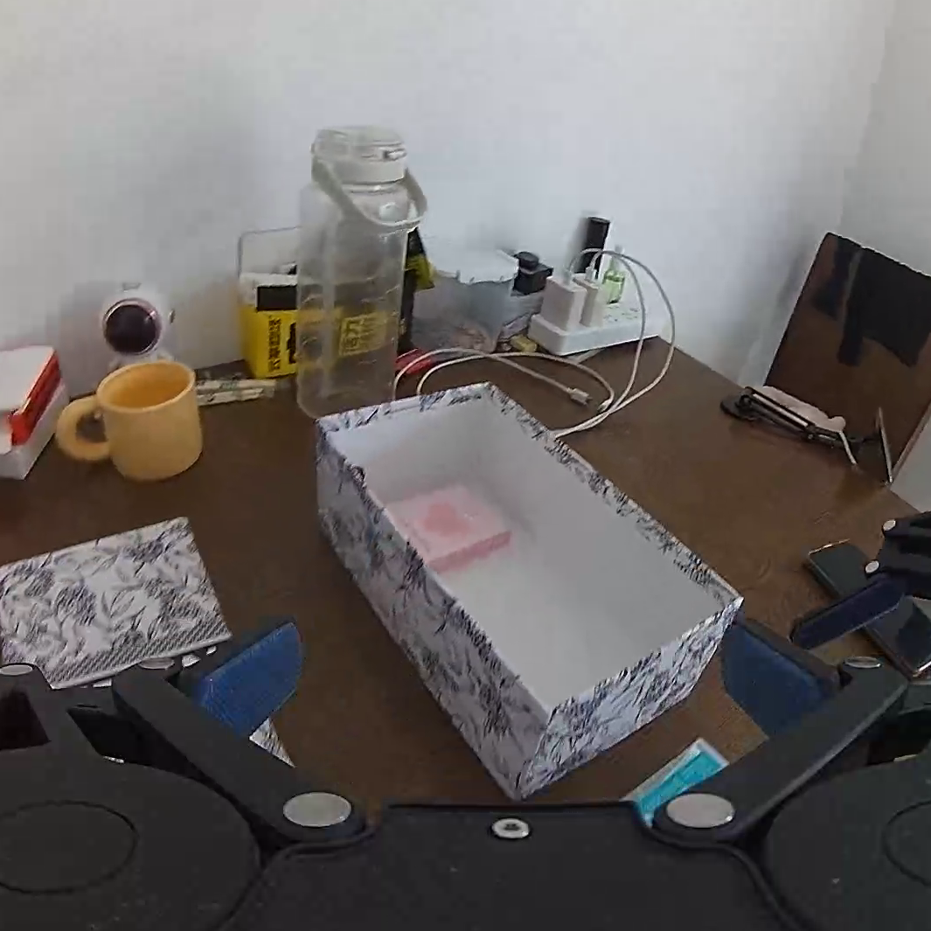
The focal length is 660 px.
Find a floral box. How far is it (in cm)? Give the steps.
Pixel: (568, 635)
Opposite edges: (393, 638), (609, 481)
Apparent span = sqrt((609 - 393)**2 + (638 - 481)**2) = 267 px
True span ~ 18.2 cm
Depth = focal length * true span / apparent span = 660 * 18.2 / 267 = 45.0 cm
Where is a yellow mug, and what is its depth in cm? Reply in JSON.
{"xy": [160, 429], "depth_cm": 49.9}
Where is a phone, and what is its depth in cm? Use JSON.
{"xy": [908, 638], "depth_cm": 48.6}
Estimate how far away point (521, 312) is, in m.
0.83
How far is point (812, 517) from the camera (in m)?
0.64
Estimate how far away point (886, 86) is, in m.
1.09
